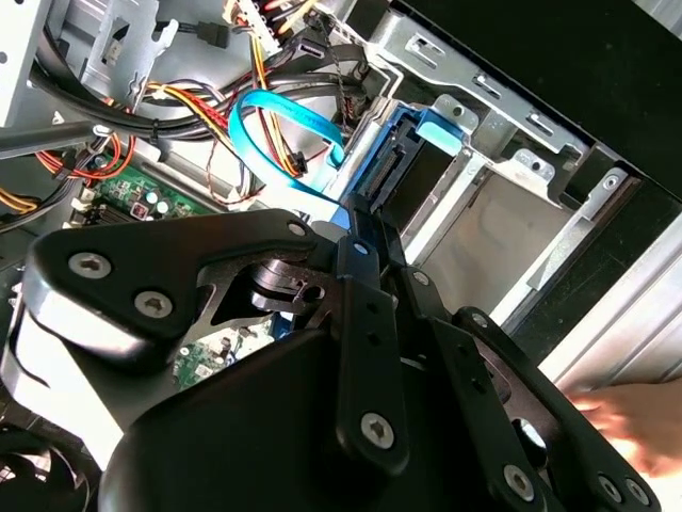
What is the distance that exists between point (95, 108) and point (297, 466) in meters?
0.229

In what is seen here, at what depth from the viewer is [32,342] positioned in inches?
2.80

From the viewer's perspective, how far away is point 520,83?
0.424 ft

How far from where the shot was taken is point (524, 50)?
0.412ft

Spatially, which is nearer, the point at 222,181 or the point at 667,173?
the point at 667,173

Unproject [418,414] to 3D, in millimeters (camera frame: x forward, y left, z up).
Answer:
(80, -15, -31)

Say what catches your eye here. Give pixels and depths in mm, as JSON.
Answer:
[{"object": "disk", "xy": [412, 176], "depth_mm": 161}]

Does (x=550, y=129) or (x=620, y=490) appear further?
(x=550, y=129)

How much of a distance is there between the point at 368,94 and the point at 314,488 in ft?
0.792

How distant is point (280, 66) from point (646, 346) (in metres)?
0.374

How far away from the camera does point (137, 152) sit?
0.297 metres

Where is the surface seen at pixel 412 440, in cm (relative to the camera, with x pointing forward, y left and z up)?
(7.4, -1.3, -3.3)

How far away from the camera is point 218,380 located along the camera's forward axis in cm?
7.0

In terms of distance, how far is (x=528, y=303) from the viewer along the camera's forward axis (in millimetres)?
160

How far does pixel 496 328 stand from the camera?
0.404ft

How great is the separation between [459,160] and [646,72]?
0.201ft

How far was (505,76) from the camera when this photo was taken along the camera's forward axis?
0.423ft

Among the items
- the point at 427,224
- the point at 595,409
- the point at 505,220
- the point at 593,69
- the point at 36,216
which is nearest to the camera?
the point at 593,69
